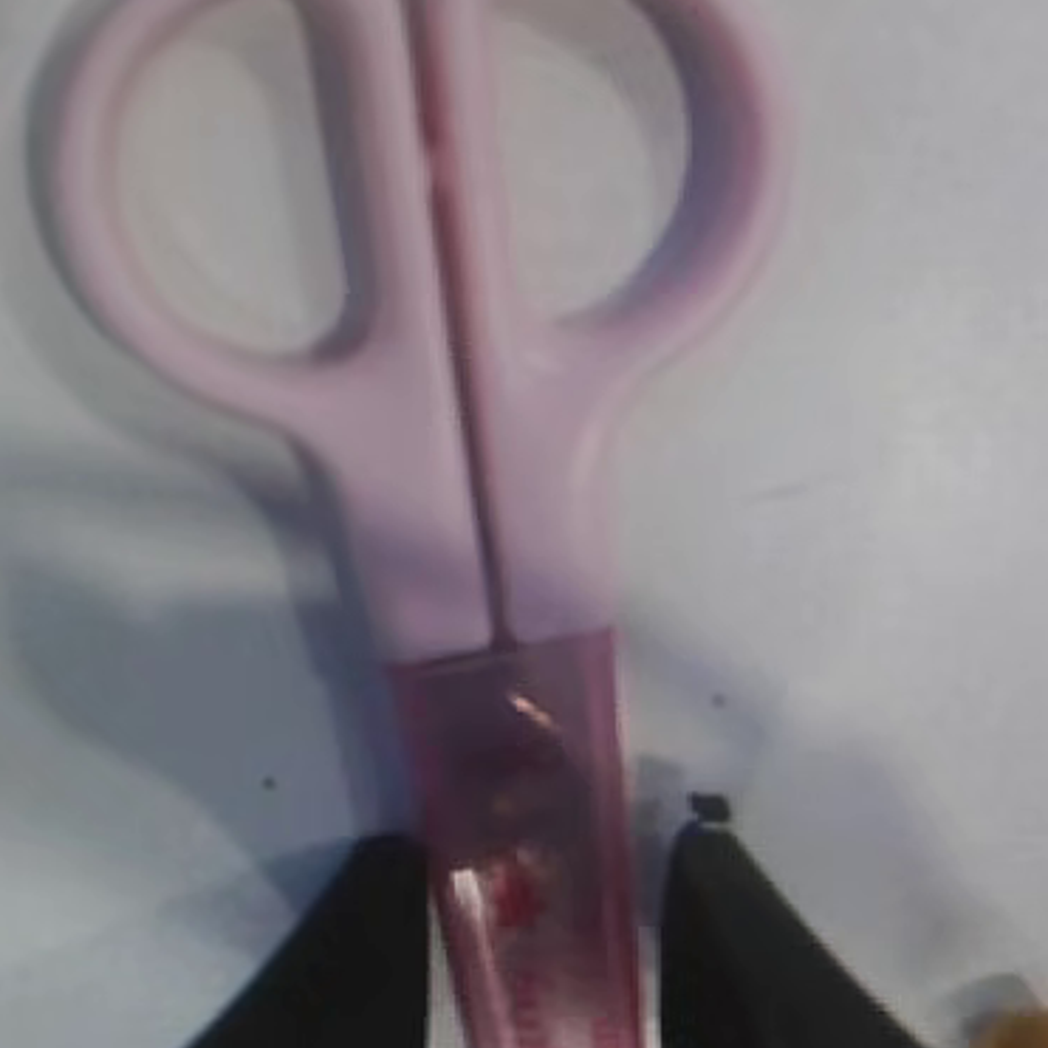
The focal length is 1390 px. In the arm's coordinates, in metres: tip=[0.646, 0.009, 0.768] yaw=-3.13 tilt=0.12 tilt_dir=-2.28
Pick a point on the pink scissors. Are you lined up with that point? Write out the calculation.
Pink scissors: pixel (459, 498)
Spot straight below the gripper: (545, 931)
Error right in the picture ≈ -0.008 m
Error up in the picture ≈ 0.039 m
Picture right, in the arm's axes = (cos(yaw), sin(yaw)) = (cos(-3.13), sin(-3.13)) = (-1.000, -0.012)
Picture up, in the arm's axes = (-sin(yaw), cos(yaw)) = (0.012, -1.000)
Move = error right · picture right + error up · picture up = -0.008 · (-1.000, -0.012) + 0.039 · (0.012, -1.000) = (0.008, -0.039) m
Goal = tip + move = (0.646, 0.009) + (0.008, -0.039) = (0.654, -0.030) m
Length of the move = √(0.008² + (-0.039)²) = 0.040 m
Lined up (within 0.02 m)? 0.040 ≥ 0.02, so no
